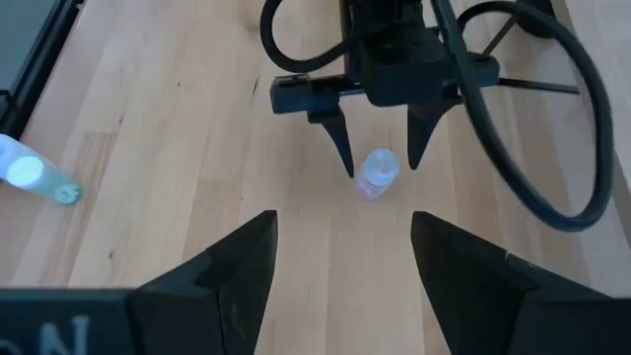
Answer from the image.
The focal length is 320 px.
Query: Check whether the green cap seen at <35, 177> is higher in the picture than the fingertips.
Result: Yes.
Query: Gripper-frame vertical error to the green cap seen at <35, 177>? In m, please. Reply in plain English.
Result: For the arm to point straight at the green cap seen at <35, 177>, its up/down shift in the gripper's own frame is 0.037 m down.
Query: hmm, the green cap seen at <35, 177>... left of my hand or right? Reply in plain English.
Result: Compared with the jaws, the green cap seen at <35, 177> is off to the left.
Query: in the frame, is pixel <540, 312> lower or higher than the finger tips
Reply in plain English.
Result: Pixel <540, 312> is lower in the frame.
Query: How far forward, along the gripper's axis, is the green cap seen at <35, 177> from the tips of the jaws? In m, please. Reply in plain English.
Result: The approach-axis offset between the TCP and the green cap seen at <35, 177> is 0.142 m.
